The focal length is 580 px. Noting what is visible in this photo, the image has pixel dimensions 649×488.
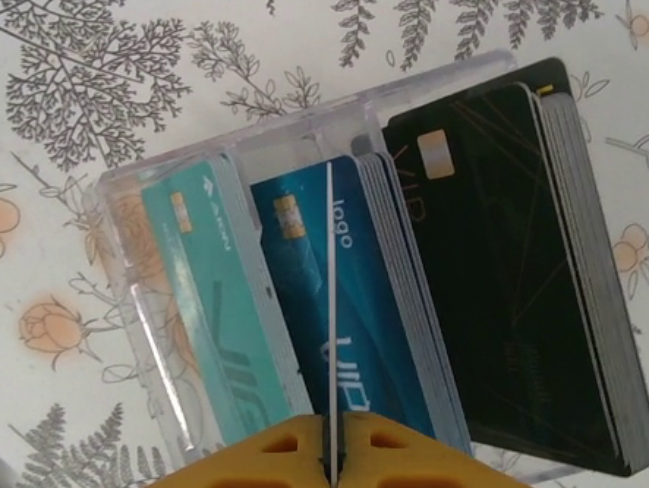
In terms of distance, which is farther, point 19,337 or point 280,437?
point 19,337

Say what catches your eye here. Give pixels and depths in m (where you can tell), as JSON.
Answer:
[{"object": "box", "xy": [135, 224], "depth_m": 0.184}, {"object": "card", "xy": [328, 309]}]

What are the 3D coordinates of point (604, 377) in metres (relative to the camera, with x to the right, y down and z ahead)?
(0.060, 0.028, 0.123)

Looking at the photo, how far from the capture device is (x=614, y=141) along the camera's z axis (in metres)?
0.198

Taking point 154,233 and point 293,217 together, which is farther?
point 154,233

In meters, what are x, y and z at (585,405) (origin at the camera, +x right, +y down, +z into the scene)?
(0.058, 0.036, 0.127)

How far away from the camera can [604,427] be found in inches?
4.92

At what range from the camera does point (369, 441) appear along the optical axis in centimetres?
8.1

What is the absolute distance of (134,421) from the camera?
19.0cm

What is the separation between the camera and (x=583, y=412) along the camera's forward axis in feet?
0.419

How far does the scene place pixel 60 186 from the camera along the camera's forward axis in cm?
18.1

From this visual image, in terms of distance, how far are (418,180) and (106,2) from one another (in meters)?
0.114

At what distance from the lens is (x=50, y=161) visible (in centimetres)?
18.0

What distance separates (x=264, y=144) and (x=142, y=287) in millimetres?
75

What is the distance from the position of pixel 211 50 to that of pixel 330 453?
0.468 ft

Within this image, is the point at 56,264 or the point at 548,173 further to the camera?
the point at 56,264

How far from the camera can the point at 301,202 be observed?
0.141 metres
